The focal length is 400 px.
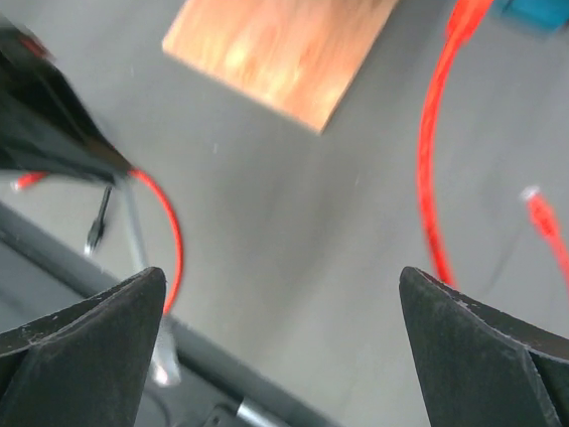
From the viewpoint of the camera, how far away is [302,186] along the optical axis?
17.77 inches

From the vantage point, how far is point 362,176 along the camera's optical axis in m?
0.443

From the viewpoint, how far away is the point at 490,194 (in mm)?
423

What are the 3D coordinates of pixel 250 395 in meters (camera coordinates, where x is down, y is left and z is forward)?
(0.206, 0.038, 0.441)

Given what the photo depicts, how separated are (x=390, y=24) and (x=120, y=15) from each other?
1.099ft

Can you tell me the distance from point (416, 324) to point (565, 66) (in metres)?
0.444

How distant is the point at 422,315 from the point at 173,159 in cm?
40.6

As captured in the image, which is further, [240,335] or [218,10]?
[218,10]

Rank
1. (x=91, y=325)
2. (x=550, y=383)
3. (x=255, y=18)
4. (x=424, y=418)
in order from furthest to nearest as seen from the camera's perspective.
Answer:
1. (x=255, y=18)
2. (x=424, y=418)
3. (x=91, y=325)
4. (x=550, y=383)

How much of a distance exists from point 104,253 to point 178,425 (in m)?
0.218

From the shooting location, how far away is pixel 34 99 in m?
0.210

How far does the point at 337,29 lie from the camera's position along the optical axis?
1.488 feet

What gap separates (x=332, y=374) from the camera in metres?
0.427

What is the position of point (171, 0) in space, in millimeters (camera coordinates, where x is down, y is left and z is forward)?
(-265, 140, 496)

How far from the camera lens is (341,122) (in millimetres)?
452

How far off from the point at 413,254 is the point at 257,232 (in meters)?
0.175

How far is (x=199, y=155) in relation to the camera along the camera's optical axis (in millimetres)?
471

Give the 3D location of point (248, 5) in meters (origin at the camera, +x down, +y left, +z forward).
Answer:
(-0.247, 0.043, 0.471)

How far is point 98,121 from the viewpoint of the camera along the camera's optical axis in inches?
19.42

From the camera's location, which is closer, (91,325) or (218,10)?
(91,325)

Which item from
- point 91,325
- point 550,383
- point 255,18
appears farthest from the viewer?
point 255,18

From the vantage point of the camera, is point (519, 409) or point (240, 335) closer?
point (519, 409)

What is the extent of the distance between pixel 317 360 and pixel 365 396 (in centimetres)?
6.4
